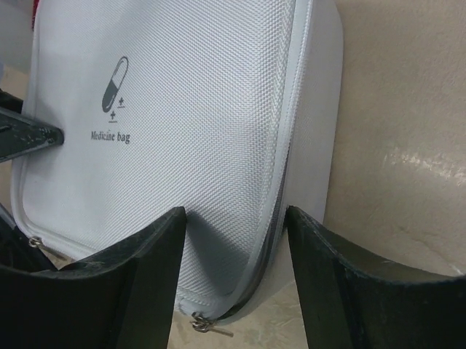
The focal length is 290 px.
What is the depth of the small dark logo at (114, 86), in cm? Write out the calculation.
Physical size ≈ 3.8 cm
Opposite edges: (104, 111), (126, 57)
Size in the image = √((126 − 104)² + (111 − 57)²) = 58 px
Depth = focal length × physical size / size in the image = 290 × 3.8 / 58 = 19.0 cm
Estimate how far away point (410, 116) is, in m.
0.178
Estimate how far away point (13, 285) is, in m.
0.040
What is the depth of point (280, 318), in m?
0.214
